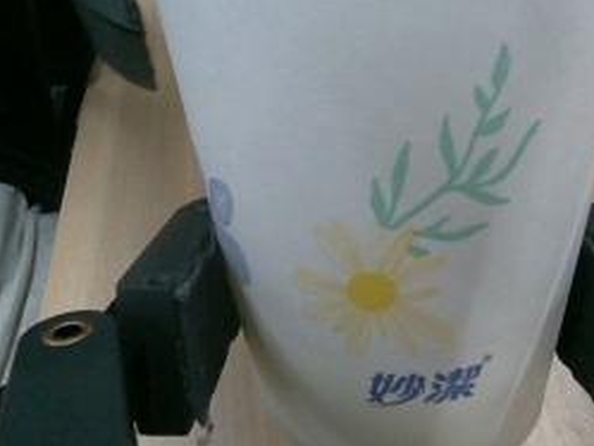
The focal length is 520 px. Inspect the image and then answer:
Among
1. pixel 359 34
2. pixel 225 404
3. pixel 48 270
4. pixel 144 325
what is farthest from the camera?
pixel 48 270

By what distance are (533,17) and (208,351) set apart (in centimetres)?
6.2

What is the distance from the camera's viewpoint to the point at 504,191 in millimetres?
60

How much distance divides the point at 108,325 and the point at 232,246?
1.9 cm

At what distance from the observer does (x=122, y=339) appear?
0.240 ft

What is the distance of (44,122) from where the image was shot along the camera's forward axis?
14.55 inches

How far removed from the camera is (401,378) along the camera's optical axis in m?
0.076

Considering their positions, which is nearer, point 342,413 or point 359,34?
point 359,34

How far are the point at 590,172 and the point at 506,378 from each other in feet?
0.113

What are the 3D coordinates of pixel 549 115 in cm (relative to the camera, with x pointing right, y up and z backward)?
(2.8, 1.2, -5.5)

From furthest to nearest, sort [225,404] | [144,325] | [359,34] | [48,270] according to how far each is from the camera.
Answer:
[48,270], [225,404], [144,325], [359,34]

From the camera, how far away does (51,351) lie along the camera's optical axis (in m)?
0.066

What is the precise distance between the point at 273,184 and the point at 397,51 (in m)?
0.023

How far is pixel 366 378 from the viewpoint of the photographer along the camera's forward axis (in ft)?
0.255

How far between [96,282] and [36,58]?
171 mm

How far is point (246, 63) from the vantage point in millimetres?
57

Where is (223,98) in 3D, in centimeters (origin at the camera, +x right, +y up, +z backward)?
(-0.9, 1.5, -6.2)

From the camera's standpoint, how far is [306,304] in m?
0.074

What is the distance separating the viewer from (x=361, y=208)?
0.062 metres

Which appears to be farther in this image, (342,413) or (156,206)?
(156,206)

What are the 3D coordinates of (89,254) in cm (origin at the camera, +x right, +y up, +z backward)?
(-10.2, -1.5, -26.9)

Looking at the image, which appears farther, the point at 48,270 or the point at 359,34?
the point at 48,270
